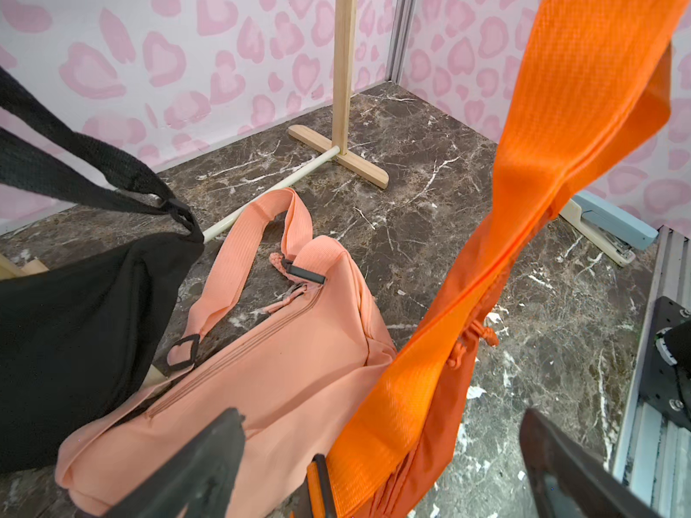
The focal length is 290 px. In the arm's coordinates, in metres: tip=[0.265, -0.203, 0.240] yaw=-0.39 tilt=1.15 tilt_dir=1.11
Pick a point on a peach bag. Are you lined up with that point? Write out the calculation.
Peach bag: pixel (298, 373)
Spot straight below the gripper: (339, 477)
Error right in the image: about -0.051 m
Error up in the image: about 0.083 m
Image right, in the arm's axes = (cos(yaw), sin(yaw)) = (cos(-0.39), sin(-0.39)) = (0.925, -0.380)
Image up, in the arm's axes = (-sin(yaw), cos(yaw)) = (0.380, 0.925)
Move = error right * image right + error up * image up = -0.051 * (0.925, -0.380) + 0.083 * (0.380, 0.925) = (-0.016, 0.096) m
Goal = tip + move = (0.265, -0.203) + (-0.016, 0.096) = (0.249, -0.107) m
Distance to move = sqrt((-0.016)^2 + 0.096^2) = 0.097 m
Lined up (within 0.02 m)? 0.097 >= 0.02, so no
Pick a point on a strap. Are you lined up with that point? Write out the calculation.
Strap: pixel (589, 106)
Spot straight below the gripper: (339, 477)
Error right in the image: about 0.059 m
Error up in the image: about 0.077 m
Image right, in the arm's axes = (cos(yaw), sin(yaw)) = (cos(-0.39), sin(-0.39)) = (0.925, -0.380)
Image up, in the arm's axes = (-sin(yaw), cos(yaw)) = (0.380, 0.925)
Move = error right * image right + error up * image up = 0.059 * (0.925, -0.380) + 0.077 * (0.380, 0.925) = (0.084, 0.049) m
Goal = tip + move = (0.265, -0.203) + (0.084, 0.049) = (0.349, -0.154) m
Distance to move = sqrt(0.084^2 + 0.049^2) = 0.097 m
Lined up (within 0.02 m)? 0.097 >= 0.02, so no
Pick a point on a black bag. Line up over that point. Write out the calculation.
Black bag: pixel (71, 326)
Spot straight below the gripper: (339, 477)
Error right in the image: about -0.222 m
Error up in the image: about 0.083 m
Image right, in the arm's axes = (cos(yaw), sin(yaw)) = (cos(-0.39), sin(-0.39)) = (0.925, -0.380)
Image up, in the arm's axes = (-sin(yaw), cos(yaw)) = (0.380, 0.925)
Move = error right * image right + error up * image up = -0.222 * (0.925, -0.380) + 0.083 * (0.380, 0.925) = (-0.174, 0.161) m
Goal = tip + move = (0.265, -0.203) + (-0.174, 0.161) = (0.091, -0.042) m
Distance to move = sqrt((-0.174)^2 + 0.161^2) = 0.237 m
Lined up before the move (within 0.02 m)? 0.237 >= 0.02, so no
